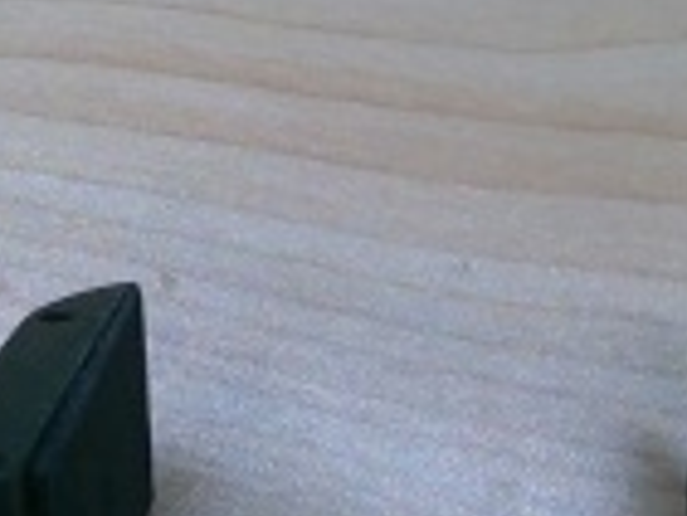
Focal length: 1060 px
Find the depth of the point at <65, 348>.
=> Close to 8.3 cm.
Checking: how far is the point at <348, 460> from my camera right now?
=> Estimated at 10.9 cm.
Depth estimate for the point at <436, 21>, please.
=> The point at <436, 21> sits about 14.2 cm away.
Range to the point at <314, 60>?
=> Close to 13.8 cm.
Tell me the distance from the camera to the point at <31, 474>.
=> Maybe 6.6 cm.
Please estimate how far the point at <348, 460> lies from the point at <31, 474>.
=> Straight line: 4.8 cm.
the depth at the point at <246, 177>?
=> About 12.8 cm from the camera.
